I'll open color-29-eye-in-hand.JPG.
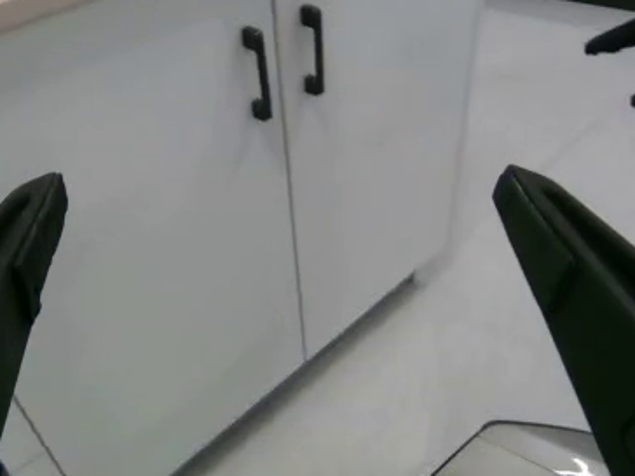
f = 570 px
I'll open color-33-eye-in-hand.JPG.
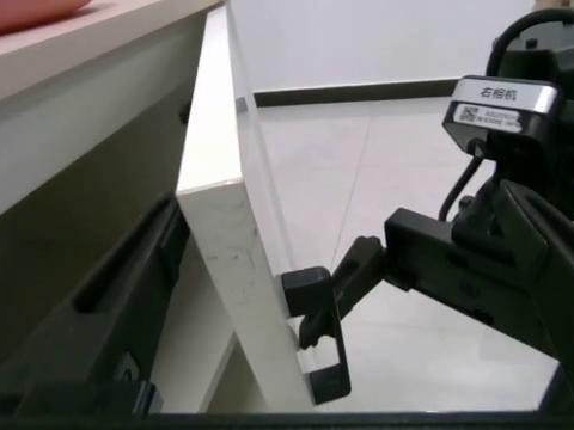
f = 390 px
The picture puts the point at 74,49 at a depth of 21.5 centimetres.
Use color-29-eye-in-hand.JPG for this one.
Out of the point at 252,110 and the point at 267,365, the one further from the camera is the point at 267,365.
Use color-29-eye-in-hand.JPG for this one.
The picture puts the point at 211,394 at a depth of 79.7 centimetres.
